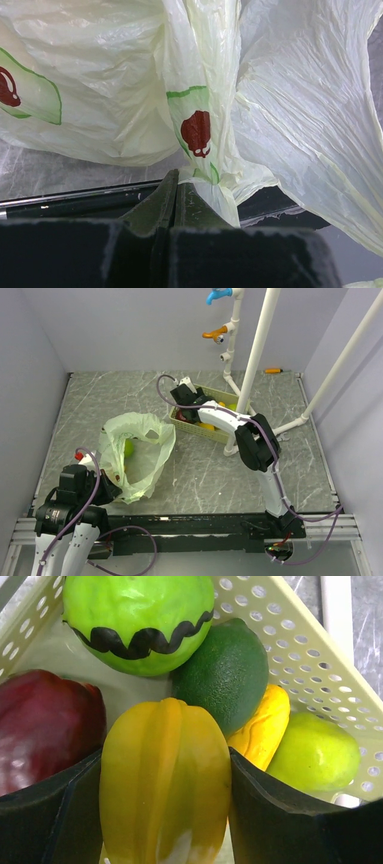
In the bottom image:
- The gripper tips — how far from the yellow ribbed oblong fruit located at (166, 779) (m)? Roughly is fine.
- The distance from the fingertips to the yellow ribbed oblong fruit located at (166, 779) is 0.05 metres.
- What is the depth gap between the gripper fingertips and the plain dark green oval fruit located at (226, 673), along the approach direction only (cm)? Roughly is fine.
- Looking down the gripper's axis, the fingertips are behind the plain dark green oval fruit located at (226, 673) by 4 centimetres.
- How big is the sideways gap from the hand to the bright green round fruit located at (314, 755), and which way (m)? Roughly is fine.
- Relative to the jaws, the side-to-side position of the bright green round fruit located at (314, 755) is 0.12 metres right.
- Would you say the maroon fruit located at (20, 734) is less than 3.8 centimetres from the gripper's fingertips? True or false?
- False.
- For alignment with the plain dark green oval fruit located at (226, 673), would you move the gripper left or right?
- To center on the plain dark green oval fruit located at (226, 673), the arm must translate right.
